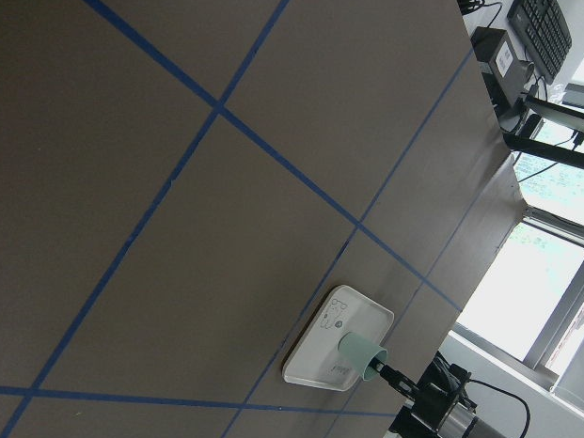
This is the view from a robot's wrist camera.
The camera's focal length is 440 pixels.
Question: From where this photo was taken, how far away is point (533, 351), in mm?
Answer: Estimated at 2504 millimetres.

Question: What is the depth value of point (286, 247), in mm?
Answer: The camera is 699 millimetres from point (286, 247).

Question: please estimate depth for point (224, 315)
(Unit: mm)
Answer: Roughly 667 millimetres from the viewpoint.

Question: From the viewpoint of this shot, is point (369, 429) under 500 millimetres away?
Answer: nope

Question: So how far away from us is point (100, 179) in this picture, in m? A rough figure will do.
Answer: That's 0.45 metres.

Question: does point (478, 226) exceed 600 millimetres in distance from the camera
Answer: yep

